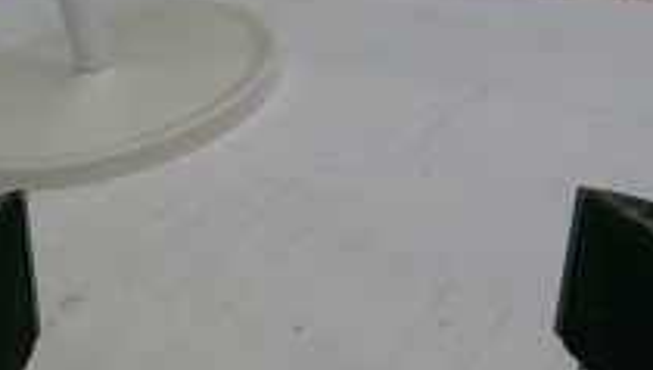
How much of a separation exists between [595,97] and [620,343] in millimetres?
252

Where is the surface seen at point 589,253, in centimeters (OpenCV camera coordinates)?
(3.5, 0.9, 9.7)

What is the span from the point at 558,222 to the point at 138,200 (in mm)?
163

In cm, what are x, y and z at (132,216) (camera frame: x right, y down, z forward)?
(-8.1, 1.3, 27.1)

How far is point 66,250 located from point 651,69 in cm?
27.7

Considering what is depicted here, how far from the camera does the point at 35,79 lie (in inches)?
14.50

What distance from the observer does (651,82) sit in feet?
1.09

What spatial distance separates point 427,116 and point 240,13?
0.16m

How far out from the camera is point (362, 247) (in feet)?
0.81

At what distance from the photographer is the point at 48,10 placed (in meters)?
0.50

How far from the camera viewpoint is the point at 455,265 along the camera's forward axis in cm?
23.6

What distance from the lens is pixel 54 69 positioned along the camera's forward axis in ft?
1.24

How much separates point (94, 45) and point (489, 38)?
0.707 ft

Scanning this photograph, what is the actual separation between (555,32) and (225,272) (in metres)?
0.24

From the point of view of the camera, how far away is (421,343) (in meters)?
0.21

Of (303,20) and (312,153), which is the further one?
(303,20)

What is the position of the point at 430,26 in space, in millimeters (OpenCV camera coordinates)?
(58, -92, 407)

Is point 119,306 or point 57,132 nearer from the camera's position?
point 119,306

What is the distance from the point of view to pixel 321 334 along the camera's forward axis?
0.21m

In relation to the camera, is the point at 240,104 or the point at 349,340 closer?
the point at 349,340

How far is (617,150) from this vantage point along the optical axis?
0.942 feet

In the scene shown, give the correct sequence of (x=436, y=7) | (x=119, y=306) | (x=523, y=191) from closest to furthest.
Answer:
(x=119, y=306) → (x=523, y=191) → (x=436, y=7)

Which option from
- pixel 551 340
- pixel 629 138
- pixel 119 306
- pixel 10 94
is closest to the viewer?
pixel 551 340
